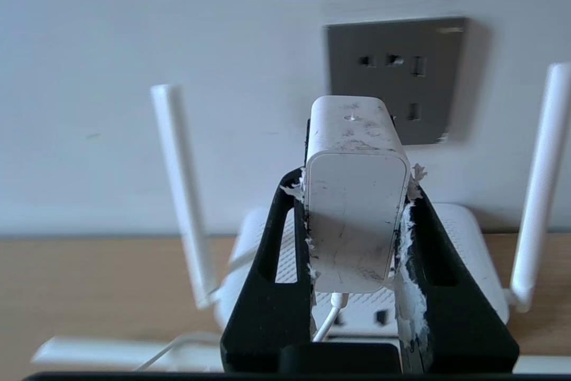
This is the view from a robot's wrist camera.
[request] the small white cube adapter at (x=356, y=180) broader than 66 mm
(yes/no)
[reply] No
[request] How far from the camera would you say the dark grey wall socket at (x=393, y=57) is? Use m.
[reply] 0.224 m, roughly.
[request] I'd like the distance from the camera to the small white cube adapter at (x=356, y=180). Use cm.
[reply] The camera is 9.7 cm from the small white cube adapter at (x=356, y=180).
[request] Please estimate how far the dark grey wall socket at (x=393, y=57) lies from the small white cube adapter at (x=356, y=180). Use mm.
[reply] Looks like 158 mm.
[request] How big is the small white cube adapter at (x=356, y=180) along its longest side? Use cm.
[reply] It's about 6.9 cm long.
